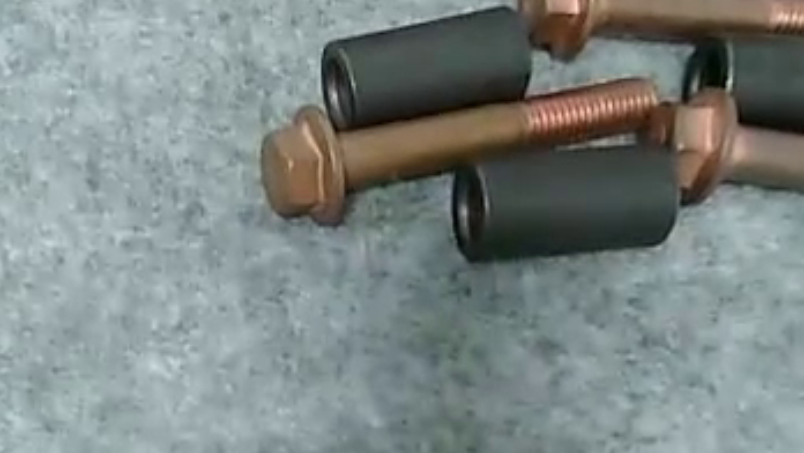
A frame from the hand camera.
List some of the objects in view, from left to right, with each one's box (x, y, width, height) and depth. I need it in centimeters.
copper flange bolt: [261, 79, 397, 147]; 17.4 cm
black cylindrical sleeve: [321, 7, 210, 122]; 18.3 cm
black cylindrical sleeve: [451, 146, 228, 117]; 17.3 cm

